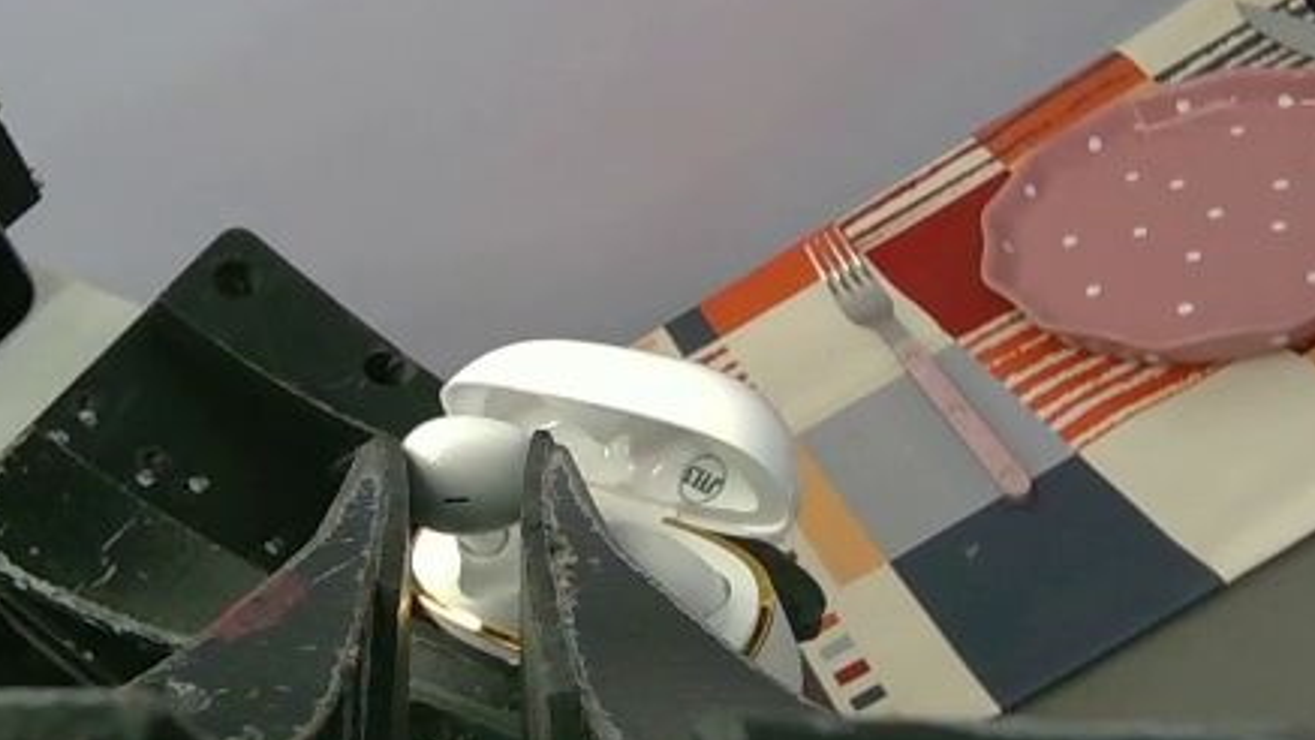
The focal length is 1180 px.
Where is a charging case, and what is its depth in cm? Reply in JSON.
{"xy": [684, 458], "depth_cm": 14.9}
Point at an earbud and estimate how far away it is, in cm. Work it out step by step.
Position in the image: (464, 458)
Endpoints: (466, 416), (466, 533)
Size in the image = 533 - 416 = 117 px
Actual size ≈ 1.4 cm
Depth = focal length × actual size / size in the image = 1180 × 1.4 / 117 = 14.1 cm
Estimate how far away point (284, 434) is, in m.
0.213
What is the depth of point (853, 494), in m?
0.542
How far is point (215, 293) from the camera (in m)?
0.206
